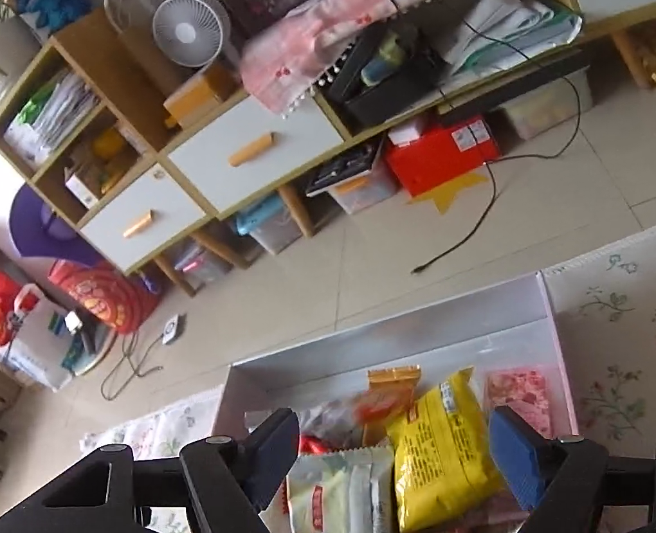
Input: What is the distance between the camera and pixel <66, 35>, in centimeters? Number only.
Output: 87
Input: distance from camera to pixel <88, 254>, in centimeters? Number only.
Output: 132
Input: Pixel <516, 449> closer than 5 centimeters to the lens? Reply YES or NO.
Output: NO
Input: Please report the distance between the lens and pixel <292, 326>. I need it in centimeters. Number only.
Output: 101
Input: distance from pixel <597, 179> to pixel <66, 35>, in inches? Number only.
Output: 45
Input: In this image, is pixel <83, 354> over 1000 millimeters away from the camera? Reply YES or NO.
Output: YES
